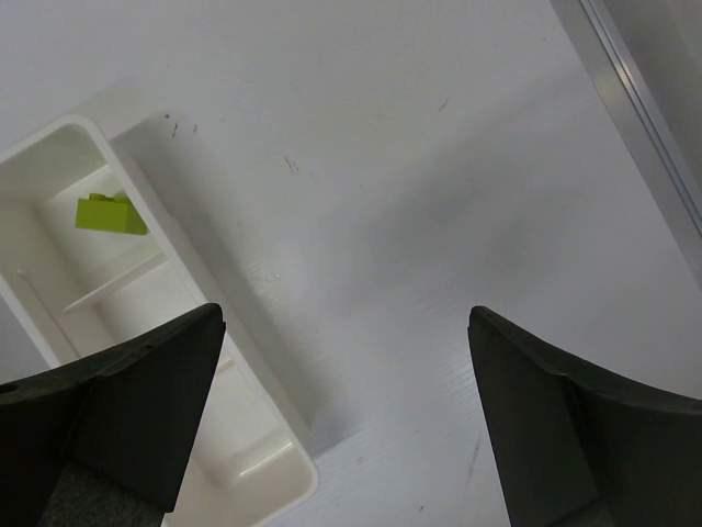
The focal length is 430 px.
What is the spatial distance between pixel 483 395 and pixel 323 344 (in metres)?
0.20

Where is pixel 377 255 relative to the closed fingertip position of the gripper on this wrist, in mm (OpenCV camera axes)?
(18, -23, 170)

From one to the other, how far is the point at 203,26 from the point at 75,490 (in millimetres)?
318

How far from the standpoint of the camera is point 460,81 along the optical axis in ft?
1.05

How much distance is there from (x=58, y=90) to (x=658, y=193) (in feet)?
1.53

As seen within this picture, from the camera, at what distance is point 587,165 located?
327 mm

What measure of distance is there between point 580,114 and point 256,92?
0.803 feet

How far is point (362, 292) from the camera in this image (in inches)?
12.59

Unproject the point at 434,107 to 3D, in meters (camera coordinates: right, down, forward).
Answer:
(0.055, -0.114, 0.319)

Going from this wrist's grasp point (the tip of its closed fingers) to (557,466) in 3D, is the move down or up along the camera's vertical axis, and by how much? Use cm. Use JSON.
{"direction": "down", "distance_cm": 2.1}

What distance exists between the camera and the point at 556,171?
1.070ft

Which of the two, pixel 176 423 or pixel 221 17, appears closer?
pixel 176 423

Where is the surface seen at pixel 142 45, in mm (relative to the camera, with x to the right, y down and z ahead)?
(-157, -154, 305)

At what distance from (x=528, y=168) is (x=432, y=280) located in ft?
0.37

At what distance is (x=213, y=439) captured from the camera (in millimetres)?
314

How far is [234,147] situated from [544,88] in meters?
0.24

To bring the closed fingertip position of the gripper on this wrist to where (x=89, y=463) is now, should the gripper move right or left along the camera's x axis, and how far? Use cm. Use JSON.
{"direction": "left", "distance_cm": 4.4}

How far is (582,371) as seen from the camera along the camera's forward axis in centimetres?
8.8

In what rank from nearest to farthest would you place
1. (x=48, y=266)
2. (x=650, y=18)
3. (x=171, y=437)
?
(x=171, y=437)
(x=48, y=266)
(x=650, y=18)

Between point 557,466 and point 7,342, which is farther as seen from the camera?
point 7,342

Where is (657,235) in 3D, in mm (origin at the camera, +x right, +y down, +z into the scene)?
(232, -19, 332)

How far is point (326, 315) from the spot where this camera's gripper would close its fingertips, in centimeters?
17.2

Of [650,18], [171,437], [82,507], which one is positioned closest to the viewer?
[82,507]

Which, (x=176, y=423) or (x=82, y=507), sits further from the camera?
(x=176, y=423)

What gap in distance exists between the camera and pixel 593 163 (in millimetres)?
328

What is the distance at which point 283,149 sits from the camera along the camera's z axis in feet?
1.03

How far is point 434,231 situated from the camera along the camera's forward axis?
0.32 meters
